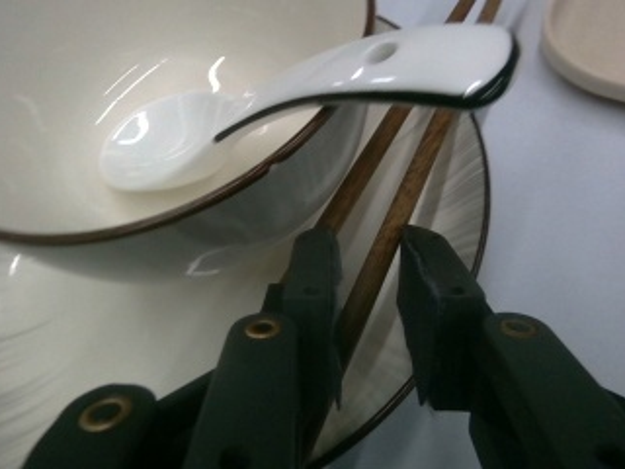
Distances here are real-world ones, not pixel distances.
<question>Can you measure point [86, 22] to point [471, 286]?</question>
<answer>14.0 centimetres.</answer>
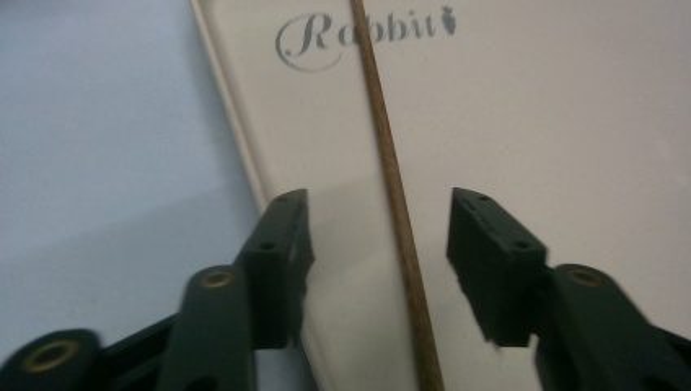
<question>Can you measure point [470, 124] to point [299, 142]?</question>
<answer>8.2 centimetres.</answer>
